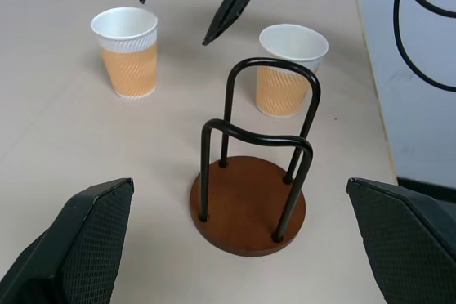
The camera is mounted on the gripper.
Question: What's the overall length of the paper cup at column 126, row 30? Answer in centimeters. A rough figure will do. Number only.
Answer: 10

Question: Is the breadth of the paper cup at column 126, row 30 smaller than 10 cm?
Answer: yes

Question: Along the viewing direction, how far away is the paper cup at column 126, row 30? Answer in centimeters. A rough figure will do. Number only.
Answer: 37

